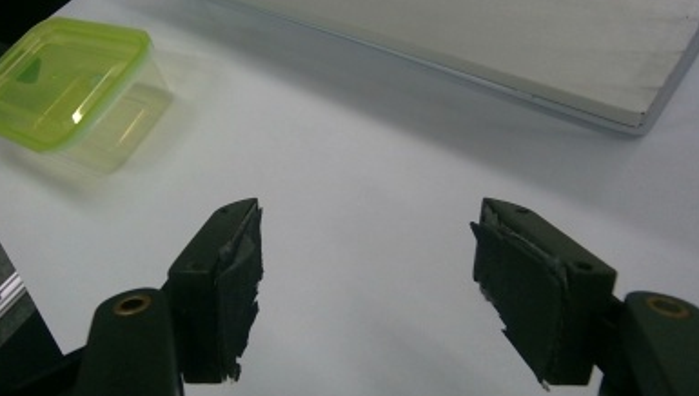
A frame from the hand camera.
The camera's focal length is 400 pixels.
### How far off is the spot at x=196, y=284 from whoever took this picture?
About 67 millimeters.

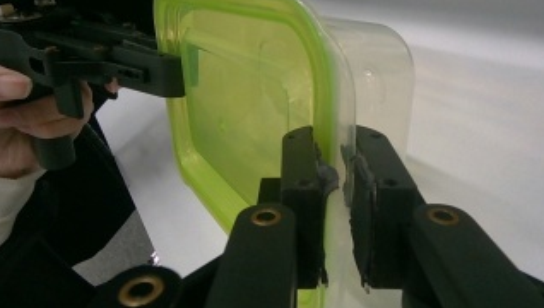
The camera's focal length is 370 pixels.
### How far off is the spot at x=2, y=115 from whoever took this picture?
About 242 millimeters.

